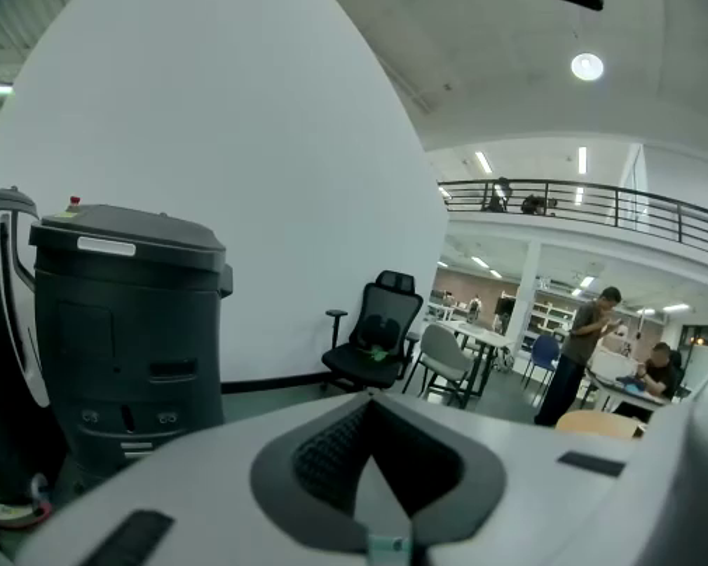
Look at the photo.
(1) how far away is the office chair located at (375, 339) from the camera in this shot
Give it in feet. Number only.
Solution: 6
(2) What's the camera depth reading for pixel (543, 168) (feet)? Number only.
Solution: 9
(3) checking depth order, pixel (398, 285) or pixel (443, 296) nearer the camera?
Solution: pixel (398, 285)
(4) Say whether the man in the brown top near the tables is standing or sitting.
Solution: He is standing.
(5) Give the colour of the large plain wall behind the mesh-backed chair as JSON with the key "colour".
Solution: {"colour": "white"}
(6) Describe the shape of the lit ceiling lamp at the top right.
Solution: Round
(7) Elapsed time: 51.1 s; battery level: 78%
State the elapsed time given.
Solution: The elapsed time is 51.1 s.
